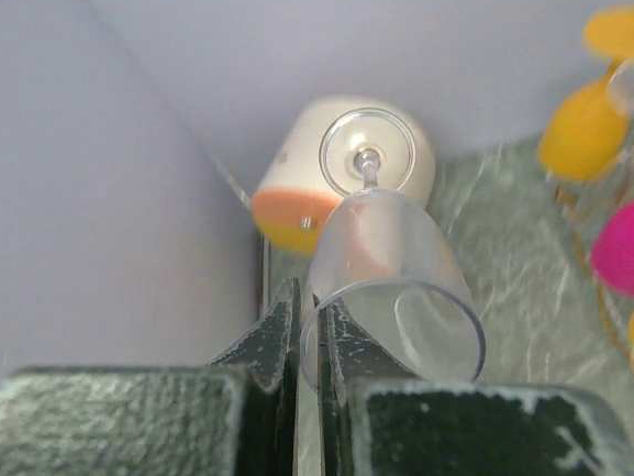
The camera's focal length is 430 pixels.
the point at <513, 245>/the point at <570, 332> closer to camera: the point at <570, 332>
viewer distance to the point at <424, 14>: 565 mm
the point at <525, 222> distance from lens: 683 mm
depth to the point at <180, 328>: 550 mm
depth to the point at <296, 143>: 588 mm
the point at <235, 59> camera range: 603 mm
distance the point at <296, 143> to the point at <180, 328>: 287 mm
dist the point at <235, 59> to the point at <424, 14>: 264 mm
